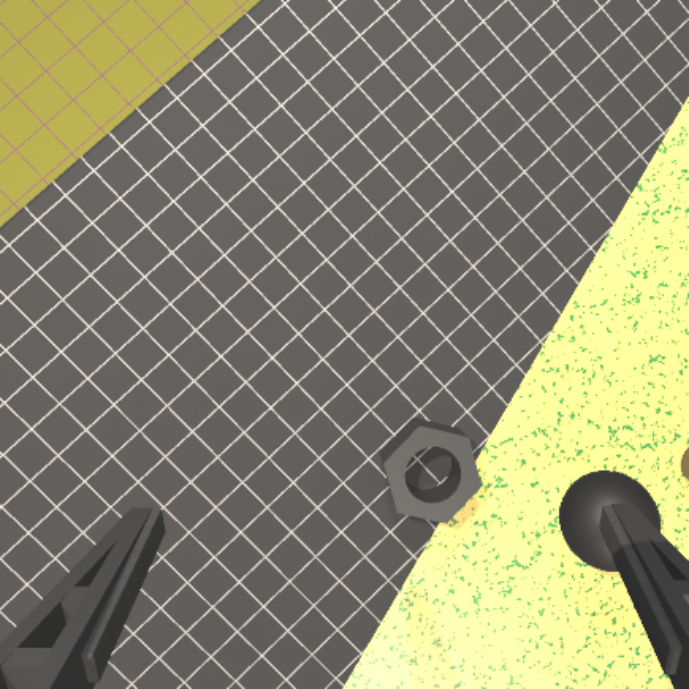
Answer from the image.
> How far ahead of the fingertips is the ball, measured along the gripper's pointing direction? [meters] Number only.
0.121
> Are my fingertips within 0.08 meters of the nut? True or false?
False.
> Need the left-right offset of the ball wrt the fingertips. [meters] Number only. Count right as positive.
0.086
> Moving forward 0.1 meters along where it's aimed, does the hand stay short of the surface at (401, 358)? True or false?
True.
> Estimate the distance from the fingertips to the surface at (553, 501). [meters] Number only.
0.207
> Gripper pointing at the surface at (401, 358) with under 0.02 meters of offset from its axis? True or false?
False.
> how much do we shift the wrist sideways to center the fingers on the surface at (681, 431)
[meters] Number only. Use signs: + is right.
0.144
